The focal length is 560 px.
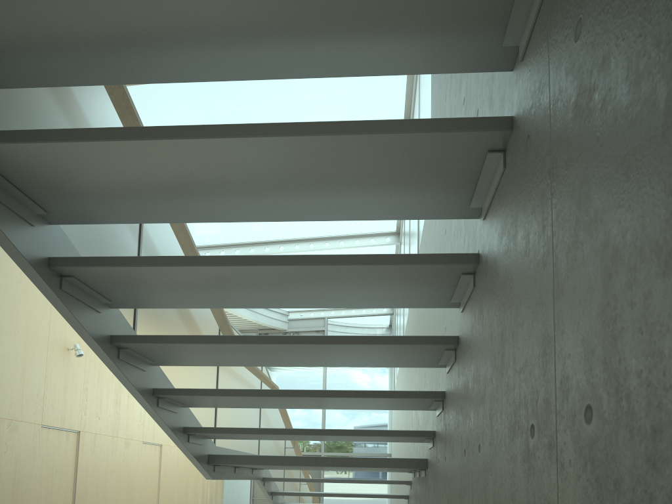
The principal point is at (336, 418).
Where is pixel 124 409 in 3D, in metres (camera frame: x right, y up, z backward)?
(-3.63, 0.16, -9.56)

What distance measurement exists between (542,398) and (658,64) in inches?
23.3

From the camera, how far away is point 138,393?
276cm

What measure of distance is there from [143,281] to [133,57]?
33.1 inches

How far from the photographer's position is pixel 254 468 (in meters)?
5.24

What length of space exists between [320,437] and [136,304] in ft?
4.71

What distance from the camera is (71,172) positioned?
64.9 inches

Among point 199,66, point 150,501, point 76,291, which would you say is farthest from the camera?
point 150,501

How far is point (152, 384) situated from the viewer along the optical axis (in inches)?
115

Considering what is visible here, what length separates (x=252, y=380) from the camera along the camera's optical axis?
530 cm

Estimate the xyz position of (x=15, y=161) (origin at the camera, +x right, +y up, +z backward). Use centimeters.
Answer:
(-92, 74, -160)

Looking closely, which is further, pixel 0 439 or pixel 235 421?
pixel 0 439

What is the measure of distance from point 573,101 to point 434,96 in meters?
3.09

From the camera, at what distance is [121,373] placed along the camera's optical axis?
8.46 feet

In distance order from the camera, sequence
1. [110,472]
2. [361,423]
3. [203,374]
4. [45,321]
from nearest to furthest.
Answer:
[203,374], [45,321], [110,472], [361,423]

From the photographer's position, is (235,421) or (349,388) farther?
(349,388)

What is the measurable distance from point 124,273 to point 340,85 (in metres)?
5.76

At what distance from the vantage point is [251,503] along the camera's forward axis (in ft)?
51.4

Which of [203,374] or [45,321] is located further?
[45,321]

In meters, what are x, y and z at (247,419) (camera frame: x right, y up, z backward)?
(-0.81, 0.00, -5.09)

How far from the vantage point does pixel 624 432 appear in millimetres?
740

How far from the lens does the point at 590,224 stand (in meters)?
0.87

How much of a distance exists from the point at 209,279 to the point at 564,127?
139cm
